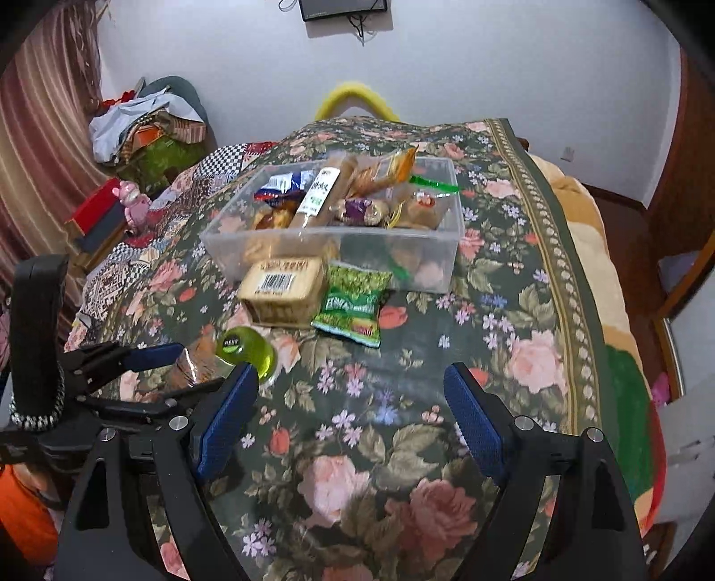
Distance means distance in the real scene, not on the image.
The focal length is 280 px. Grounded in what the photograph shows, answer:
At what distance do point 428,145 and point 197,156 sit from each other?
4.823 feet

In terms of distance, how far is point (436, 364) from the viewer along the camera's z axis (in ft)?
0.66

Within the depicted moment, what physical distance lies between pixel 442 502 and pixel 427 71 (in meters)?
1.52

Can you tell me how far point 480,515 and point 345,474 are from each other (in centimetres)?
8.9

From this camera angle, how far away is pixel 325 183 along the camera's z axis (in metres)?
0.26

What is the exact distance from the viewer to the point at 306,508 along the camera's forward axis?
129 millimetres

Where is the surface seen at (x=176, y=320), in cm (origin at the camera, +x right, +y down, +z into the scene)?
(-21.1, 2.9, 29.0)

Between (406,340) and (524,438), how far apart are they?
0.517 ft

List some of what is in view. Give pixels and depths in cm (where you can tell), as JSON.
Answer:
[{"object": "barcode", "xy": [283, 286], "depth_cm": 23.1}, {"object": "clear plastic bin", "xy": [339, 233]}, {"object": "round green jelly cup", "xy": [246, 349], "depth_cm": 19.7}, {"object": "bed", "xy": [536, 313], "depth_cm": 20.8}, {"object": "green packet", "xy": [355, 299], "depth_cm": 23.2}, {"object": "red box", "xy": [93, 214]}]

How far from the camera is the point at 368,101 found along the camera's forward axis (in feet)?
3.79

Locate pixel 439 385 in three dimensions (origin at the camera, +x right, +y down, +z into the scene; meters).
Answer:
(0.067, 0.065, 0.191)

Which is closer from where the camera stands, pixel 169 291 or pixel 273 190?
pixel 273 190

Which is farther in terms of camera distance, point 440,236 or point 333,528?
point 440,236

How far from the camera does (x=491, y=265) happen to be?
25.8 centimetres

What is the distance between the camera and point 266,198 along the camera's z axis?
0.28 metres

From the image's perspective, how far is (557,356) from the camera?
0.585 ft

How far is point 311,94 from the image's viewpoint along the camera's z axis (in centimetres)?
116.5

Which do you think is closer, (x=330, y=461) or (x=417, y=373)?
(x=330, y=461)
